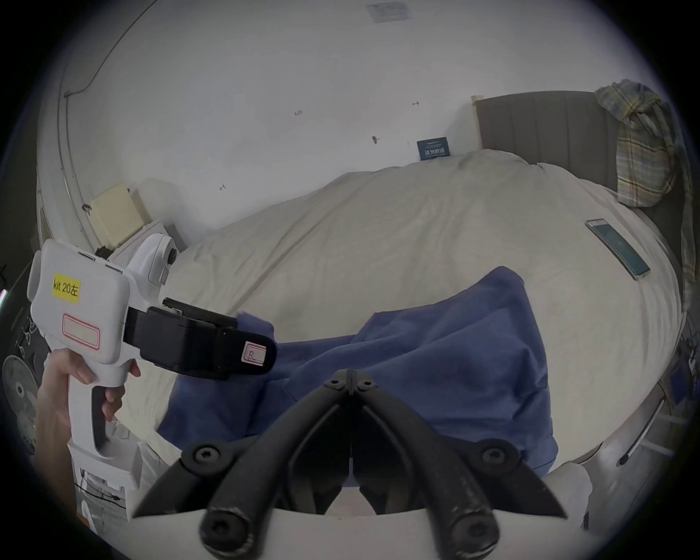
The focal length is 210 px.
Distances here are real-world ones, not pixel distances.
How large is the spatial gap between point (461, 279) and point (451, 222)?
5.98 inches

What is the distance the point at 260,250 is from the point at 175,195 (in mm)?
1331

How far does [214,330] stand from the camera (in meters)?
0.123

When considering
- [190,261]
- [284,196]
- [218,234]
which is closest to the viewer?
[190,261]

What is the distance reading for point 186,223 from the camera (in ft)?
4.100

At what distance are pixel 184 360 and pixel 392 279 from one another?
0.854 feet

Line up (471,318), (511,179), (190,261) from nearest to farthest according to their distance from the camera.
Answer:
(471,318) < (511,179) < (190,261)

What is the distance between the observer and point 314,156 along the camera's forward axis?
3.293ft

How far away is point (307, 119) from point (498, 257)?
112.6 centimetres

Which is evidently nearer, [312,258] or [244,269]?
[312,258]

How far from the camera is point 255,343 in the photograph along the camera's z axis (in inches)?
5.82

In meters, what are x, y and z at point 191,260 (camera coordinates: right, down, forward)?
(-0.748, -0.093, 0.790)

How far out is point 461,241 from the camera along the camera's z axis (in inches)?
11.68

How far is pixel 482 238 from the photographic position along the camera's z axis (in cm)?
28.4

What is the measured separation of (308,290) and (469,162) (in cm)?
76.7

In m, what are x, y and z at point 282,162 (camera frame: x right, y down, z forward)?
(-0.383, -0.669, 1.021)

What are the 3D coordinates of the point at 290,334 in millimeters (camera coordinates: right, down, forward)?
(-82, 75, 272)

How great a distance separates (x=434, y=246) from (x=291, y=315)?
0.811 ft

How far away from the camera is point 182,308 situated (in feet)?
0.408

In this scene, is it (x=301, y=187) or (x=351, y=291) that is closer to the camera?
(x=351, y=291)

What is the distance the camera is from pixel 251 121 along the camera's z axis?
0.861m

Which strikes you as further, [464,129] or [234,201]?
[234,201]

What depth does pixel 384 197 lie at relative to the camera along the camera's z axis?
557mm
